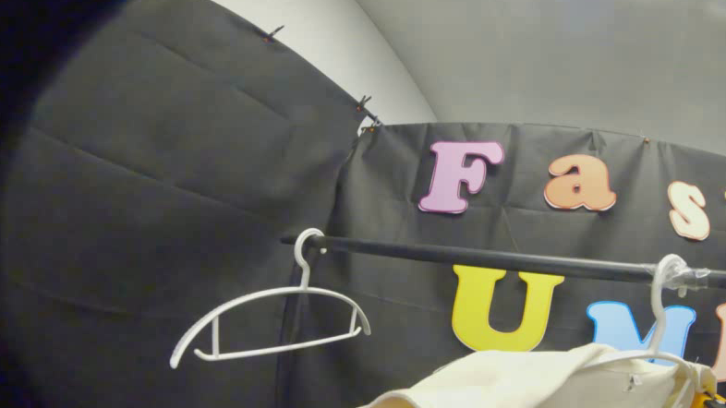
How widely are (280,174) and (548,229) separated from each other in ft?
2.913

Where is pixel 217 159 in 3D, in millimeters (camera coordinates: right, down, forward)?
(-421, -158, 767)

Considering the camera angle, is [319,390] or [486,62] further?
[486,62]

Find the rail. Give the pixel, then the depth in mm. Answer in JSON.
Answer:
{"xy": [548, 263], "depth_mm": 254}

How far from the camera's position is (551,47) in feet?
4.509

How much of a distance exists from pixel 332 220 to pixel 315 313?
41.2cm

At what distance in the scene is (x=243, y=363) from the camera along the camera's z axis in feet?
2.553

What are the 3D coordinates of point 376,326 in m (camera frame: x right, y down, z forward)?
(0.028, 0.431, 0.852)

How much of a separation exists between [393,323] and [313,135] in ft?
2.645

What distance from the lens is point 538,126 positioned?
97.3 cm

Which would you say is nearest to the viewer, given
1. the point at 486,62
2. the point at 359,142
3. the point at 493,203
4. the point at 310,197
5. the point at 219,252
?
the point at 219,252

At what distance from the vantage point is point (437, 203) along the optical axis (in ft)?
3.297

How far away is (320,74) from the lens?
106.4 centimetres

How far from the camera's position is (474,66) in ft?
5.983

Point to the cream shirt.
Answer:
(491, 393)

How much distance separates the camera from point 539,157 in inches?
35.52

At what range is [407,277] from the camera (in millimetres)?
890

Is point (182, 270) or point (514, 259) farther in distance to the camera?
point (182, 270)

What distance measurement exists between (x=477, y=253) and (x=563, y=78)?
2031 mm
